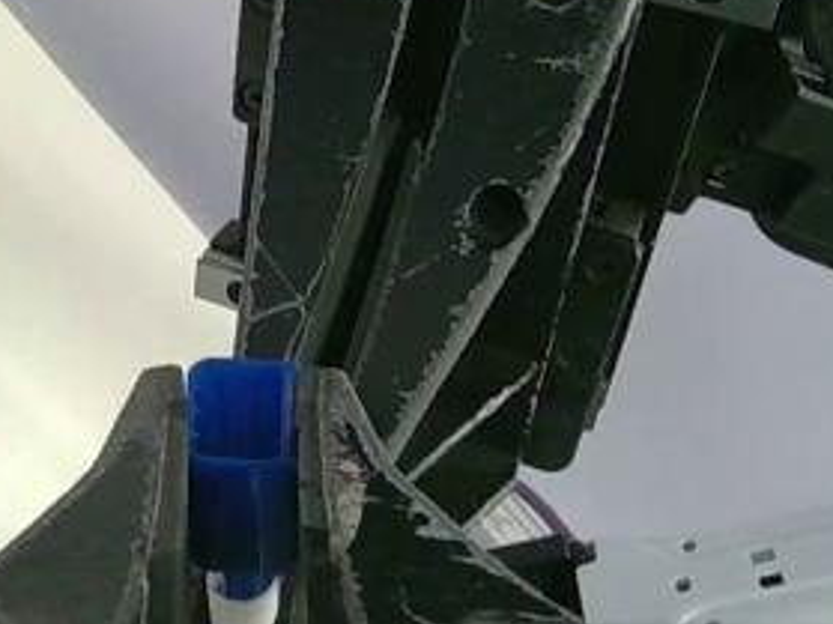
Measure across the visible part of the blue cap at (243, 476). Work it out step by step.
Physical size ≈ 2.5 cm
Edges: (243, 359), (243, 598)
Apparent size = 598 − 359 = 239 px
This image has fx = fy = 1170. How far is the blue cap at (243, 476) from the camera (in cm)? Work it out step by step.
Distance from the camera = focal length × physical size / apparent size = 1170 × 2.5 / 239 = 12.2 cm
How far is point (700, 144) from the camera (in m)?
0.25
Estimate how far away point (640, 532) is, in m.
0.79
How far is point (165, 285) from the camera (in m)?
0.63
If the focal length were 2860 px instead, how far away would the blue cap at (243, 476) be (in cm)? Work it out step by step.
Distance from the camera = focal length × physical size / apparent size = 2860 × 2.5 / 239 = 29.9 cm
